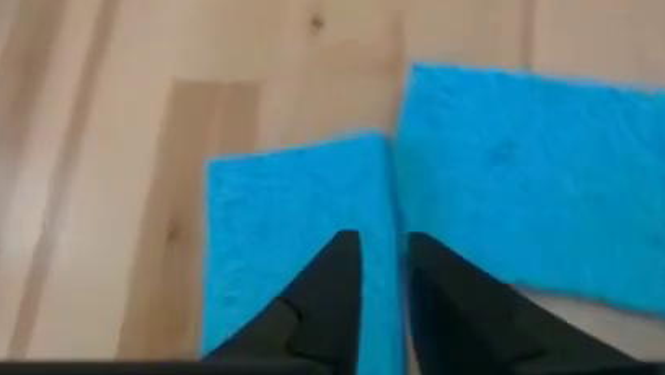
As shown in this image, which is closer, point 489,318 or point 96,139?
point 489,318

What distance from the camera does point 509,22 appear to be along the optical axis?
187 mm

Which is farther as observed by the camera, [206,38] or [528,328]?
[206,38]

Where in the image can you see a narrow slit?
(400,269)

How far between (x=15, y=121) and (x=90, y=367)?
0.22 m

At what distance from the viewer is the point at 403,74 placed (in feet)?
0.63

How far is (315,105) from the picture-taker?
0.20 metres

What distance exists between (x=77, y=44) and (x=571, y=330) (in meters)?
0.22

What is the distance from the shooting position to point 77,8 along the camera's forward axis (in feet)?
0.74

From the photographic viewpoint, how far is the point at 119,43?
0.22 meters

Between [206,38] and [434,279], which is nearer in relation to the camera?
[434,279]

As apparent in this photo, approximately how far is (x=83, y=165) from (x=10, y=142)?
0.123ft

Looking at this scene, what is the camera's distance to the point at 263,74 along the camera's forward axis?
0.20 meters

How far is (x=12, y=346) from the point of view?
20.5cm

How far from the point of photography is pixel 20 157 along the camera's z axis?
0.22m

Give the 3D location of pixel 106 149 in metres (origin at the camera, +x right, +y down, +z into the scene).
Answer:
(-0.090, -0.015, 0.211)

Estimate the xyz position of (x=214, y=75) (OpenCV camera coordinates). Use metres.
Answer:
(-0.046, -0.044, 0.207)

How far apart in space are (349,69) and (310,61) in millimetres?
16
